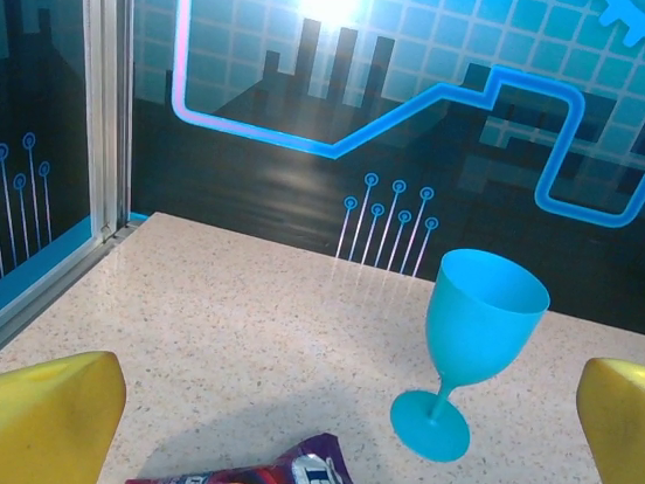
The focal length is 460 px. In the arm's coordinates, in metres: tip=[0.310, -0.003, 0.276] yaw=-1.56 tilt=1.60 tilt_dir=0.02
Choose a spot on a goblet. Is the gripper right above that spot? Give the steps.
Goblet: pixel (472, 354)
Spot straight below the gripper: below the picture
Offset right in the picture ≈ 0.128 m
Offset up in the picture ≈ 0.191 m
Picture right, in the arm's axes = (cos(yaw), sin(yaw)) = (cos(-1.56), sin(-1.56)) = (0.011, -1.000)
Picture up, in the arm's axes = (-sin(yaw), cos(yaw)) = (1.000, 0.011)
Move = offset right * picture right + offset up * picture up = 0.128 * (0.011, -1.000) + 0.191 * (1.000, 0.011) = (0.192, -0.126) m
Goal = tip + move = (0.310, -0.003) + (0.192, -0.126) = (0.502, -0.129) m
Distance to move = sqrt(0.192^2 + (-0.126)^2) = 0.230 m
Lined up (within 0.02 m)? 0.230 >= 0.02, so no
